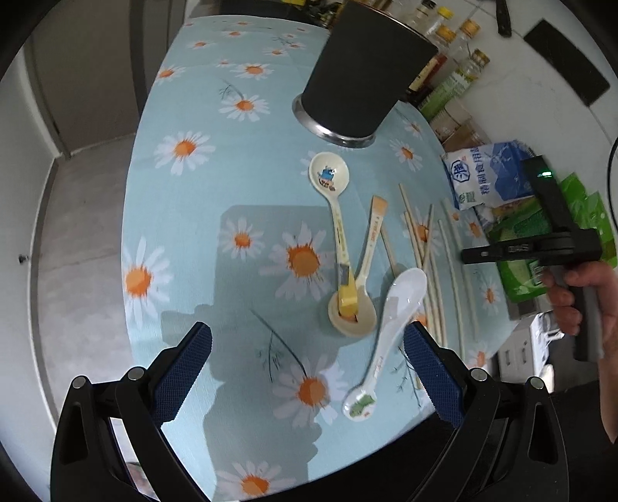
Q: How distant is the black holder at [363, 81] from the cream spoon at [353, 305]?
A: 21.4 cm.
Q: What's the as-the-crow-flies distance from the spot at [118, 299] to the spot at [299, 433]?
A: 109.3 cm.
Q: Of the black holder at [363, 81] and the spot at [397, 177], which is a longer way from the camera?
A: The spot at [397, 177].
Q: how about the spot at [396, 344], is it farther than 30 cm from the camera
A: Nope.
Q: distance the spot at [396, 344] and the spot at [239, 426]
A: 15.2 cm.
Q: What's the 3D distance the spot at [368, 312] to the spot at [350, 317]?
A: 1.6 cm.
